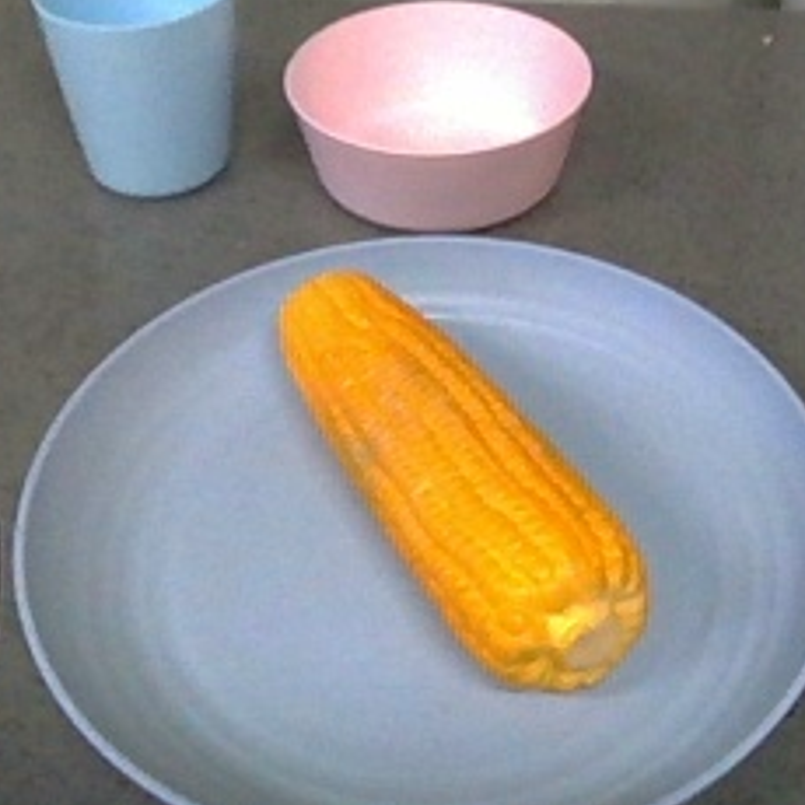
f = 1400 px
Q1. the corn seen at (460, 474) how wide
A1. About 4.8 cm across.

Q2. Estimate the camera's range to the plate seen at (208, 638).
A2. 37.3 cm from the camera.

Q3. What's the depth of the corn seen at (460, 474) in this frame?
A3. I'd estimate 36.1 cm.

